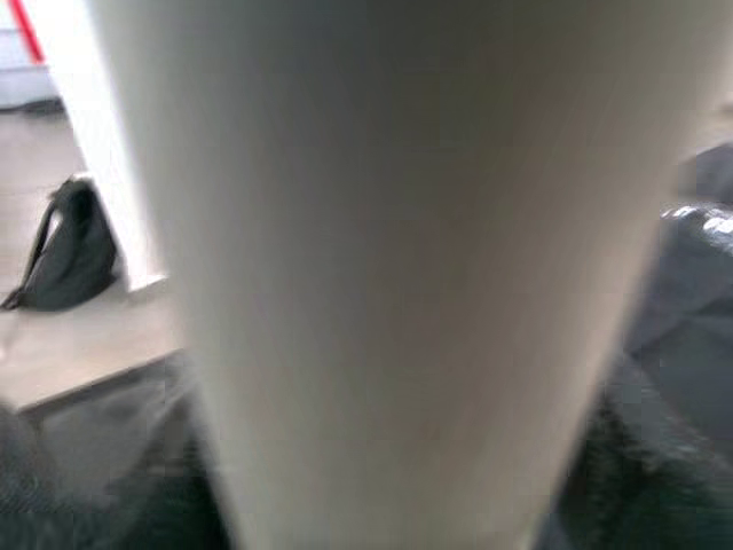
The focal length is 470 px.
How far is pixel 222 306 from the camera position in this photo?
56mm

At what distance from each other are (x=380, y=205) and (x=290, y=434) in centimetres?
3.5

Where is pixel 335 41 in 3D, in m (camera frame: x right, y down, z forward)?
(-0.003, -0.019, 0.039)

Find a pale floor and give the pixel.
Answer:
(80, 344)

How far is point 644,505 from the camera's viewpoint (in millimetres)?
60

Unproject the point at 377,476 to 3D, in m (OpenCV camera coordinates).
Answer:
(0.001, 0.028, 0.064)

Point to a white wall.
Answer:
[92, 150]

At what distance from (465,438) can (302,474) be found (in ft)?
0.077

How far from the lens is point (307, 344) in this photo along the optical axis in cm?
5.4

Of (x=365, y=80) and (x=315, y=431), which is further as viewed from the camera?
(x=315, y=431)

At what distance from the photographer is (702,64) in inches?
1.73

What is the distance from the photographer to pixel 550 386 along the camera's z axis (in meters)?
0.060

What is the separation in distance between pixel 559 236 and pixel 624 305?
23 millimetres

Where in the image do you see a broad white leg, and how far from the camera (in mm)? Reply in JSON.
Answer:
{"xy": [401, 264], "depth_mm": 47}

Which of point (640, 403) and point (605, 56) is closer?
point (605, 56)

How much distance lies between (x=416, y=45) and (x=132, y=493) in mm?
64

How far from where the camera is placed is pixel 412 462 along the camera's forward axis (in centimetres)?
6.2

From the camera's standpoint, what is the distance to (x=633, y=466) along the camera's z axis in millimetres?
61

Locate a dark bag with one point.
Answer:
(70, 257)

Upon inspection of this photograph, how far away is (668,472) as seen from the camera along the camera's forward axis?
0.059 meters
